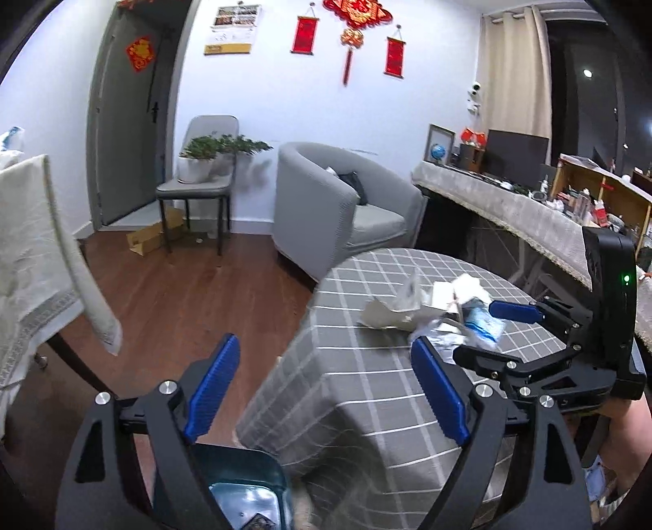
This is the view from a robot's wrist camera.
The distance from the camera to the point at (503, 166) exceeds that to the point at (466, 362) by 1.1 metres.
The scene depth at the point at (320, 171) is 1.0 metres.
The depth of the point at (402, 211) is 1.3 metres.
Straight-line distance, the point at (320, 171) to the point at (408, 113): 1.0 metres.
The depth of the point at (193, 269) is 1.2 metres.
The point at (408, 113) lies at roughly 1.4 metres from the camera.
In the real scene, the point at (193, 269) and the point at (402, 211) are separated by 1.2 metres, point to point.
The image puts the point at (302, 214) at a depth of 1.1 metres.
